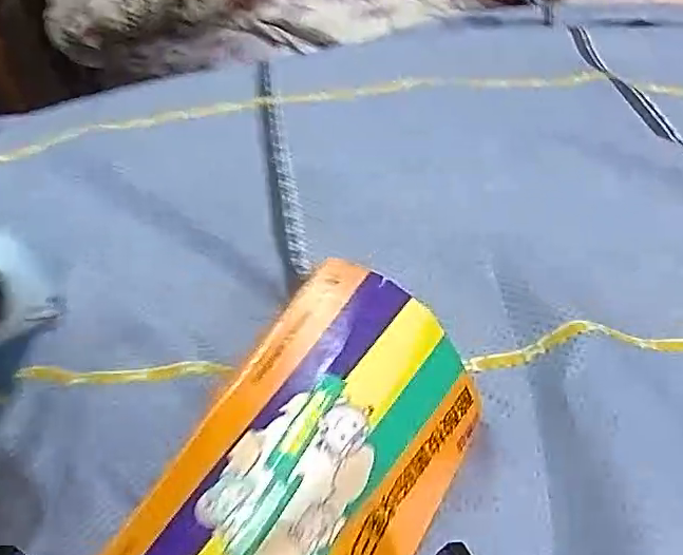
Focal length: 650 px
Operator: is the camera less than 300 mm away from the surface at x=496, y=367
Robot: Yes
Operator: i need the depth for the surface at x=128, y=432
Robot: 181 mm
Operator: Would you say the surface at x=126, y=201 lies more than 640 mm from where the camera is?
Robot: No
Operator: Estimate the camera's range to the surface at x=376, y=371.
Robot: 145 mm
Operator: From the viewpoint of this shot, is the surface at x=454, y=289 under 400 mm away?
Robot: Yes
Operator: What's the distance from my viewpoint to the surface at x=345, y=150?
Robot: 262 mm
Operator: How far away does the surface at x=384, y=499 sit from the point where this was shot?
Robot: 137 mm
